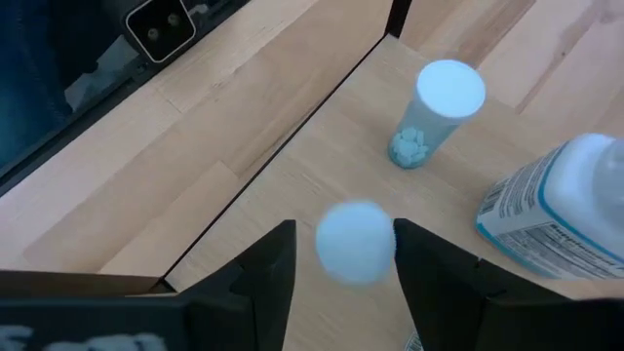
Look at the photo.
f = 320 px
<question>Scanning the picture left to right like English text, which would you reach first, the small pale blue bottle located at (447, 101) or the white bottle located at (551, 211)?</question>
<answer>the small pale blue bottle</answer>
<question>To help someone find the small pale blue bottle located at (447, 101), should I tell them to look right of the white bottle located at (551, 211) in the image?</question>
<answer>no</answer>
